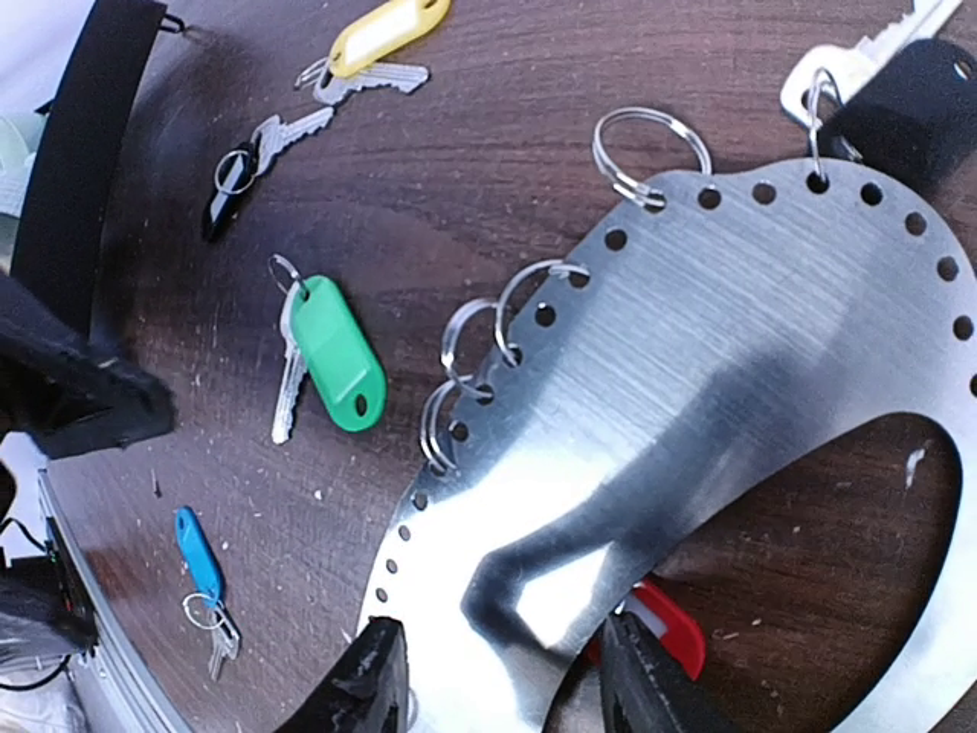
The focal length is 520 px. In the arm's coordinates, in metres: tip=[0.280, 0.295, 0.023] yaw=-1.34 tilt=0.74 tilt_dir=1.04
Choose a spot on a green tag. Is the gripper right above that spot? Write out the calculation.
Green tag: at (344, 367)
Spot straight below the gripper: (519, 631)
Offset right in the image: about -0.055 m
Offset up in the image: about 0.058 m
Image right, in the arm's axes = (cos(yaw), sin(yaw)) = (cos(-1.34), sin(-1.34)) = (0.229, -0.973)
Image up, in the arm's axes = (-sin(yaw), cos(yaw)) = (0.973, 0.229)
Move = offset right * image right + offset up * image up = -0.055 * (0.229, -0.973) + 0.058 * (0.973, 0.229) = (0.044, 0.067) m
Goal = tip + move = (0.280, 0.295) + (0.044, 0.067) = (0.324, 0.362) m
Length of the move = sqrt(0.044^2 + 0.067^2) = 0.080 m
Lined up (within 0.02 m)? 0.080 >= 0.02, so no
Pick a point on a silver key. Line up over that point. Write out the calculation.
Silver key: at (852, 64)
Spot straight below the gripper: (519, 631)
Offset right in the image: about 0.075 m
Offset up in the image: about 0.109 m
Image right, in the arm's axes = (cos(yaw), sin(yaw)) = (cos(-1.34), sin(-1.34)) = (0.229, -0.973)
Image up, in the arm's axes = (-sin(yaw), cos(yaw)) = (0.973, 0.229)
Move = offset right * image right + offset up * image up = 0.075 * (0.229, -0.973) + 0.109 * (0.973, 0.229) = (0.123, -0.048) m
Goal = tip + move = (0.280, 0.295) + (0.123, -0.048) = (0.403, 0.247) m
Length of the move = sqrt(0.123^2 + (-0.048)^2) = 0.132 m
Lined up before moving (within 0.02 m)? 0.132 >= 0.02, so no
